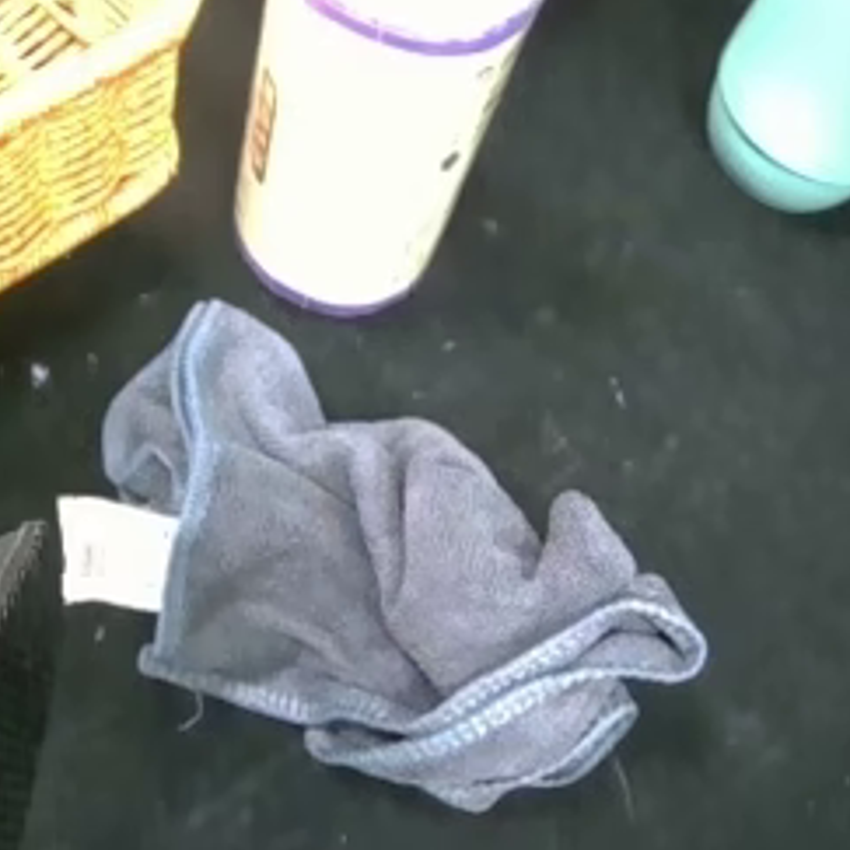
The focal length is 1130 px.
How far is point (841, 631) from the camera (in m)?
0.348
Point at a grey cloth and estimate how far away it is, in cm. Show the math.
Pixel: (383, 617)
Edge pixels: (102, 443), (628, 728)
Apparent span = √((628 - 102)² + (728 - 443)²) = 598 px
True span ≈ 15.5 cm
Distance = focal length · true span / apparent span = 1130 · 15.5 / 598 = 29.3 cm
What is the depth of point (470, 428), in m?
0.345
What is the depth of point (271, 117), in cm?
29.8
